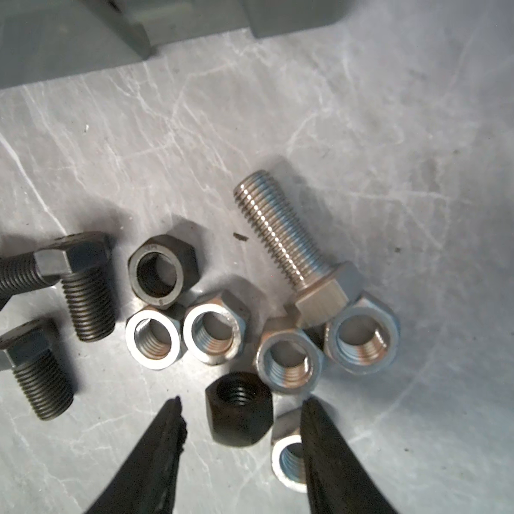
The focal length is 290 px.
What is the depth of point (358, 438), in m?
0.11
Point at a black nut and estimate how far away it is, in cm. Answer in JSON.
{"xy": [237, 397], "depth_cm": 11.1}
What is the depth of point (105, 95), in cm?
11.6
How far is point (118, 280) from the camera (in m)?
0.13
